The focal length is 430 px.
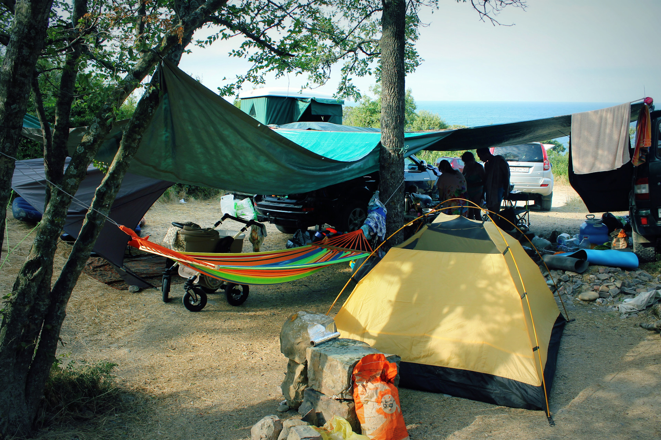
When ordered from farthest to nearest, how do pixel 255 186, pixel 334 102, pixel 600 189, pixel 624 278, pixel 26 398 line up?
pixel 334 102
pixel 600 189
pixel 624 278
pixel 255 186
pixel 26 398

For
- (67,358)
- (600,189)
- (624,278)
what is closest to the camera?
(67,358)

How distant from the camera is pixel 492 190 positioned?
7.18 metres

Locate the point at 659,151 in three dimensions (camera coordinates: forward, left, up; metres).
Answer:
(5.16, -3.97, 0.83)

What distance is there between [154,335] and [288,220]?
2835mm

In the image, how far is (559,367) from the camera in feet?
11.3

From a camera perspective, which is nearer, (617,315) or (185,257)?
(185,257)

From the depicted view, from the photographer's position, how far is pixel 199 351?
3.69 meters

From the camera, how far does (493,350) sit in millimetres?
3084

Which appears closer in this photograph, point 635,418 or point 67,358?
point 635,418

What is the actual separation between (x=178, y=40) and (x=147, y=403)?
7.80 feet

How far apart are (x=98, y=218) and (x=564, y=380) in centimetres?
350

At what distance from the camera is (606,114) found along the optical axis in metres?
4.88

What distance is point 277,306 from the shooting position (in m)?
4.86

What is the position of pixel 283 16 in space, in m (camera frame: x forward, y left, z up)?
(4.64, 0.51, 2.21)

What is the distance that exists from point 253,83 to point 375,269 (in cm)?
272

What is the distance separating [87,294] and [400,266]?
361 centimetres

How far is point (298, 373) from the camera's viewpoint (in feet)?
9.39

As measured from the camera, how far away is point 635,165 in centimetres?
520

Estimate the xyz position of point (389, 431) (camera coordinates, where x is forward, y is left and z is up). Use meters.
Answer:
(2.44, -0.34, -1.21)

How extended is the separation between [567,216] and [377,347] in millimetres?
8347

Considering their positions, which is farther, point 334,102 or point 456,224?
point 334,102

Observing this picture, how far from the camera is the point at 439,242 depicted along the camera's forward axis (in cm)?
390
